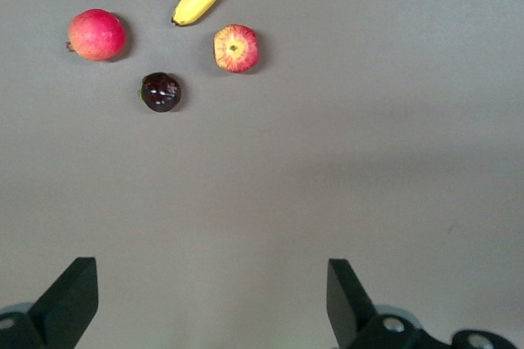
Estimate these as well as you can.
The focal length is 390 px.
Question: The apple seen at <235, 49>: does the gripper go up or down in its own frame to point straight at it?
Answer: up

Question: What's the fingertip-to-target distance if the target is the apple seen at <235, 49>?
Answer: 16.8 inches

